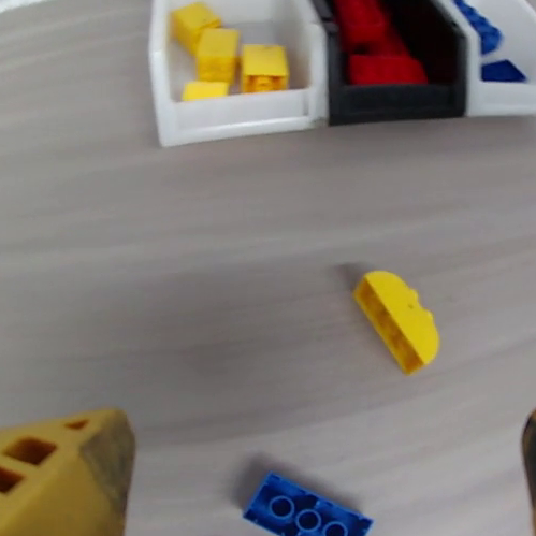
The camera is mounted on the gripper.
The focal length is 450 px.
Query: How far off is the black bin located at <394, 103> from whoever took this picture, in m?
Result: 0.332
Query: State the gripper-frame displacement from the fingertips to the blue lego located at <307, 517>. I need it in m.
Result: left: 0.009, down: 0.148, forward: 0.049
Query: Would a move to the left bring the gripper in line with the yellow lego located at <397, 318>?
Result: nope
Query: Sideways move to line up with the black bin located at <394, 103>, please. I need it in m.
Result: right: 0.057
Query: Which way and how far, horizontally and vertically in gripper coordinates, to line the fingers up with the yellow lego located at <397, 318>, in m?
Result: right: 0.043, down: 0.079
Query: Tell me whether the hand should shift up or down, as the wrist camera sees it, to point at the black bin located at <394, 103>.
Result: up
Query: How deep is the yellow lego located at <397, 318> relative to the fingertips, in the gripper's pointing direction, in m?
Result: 0.140
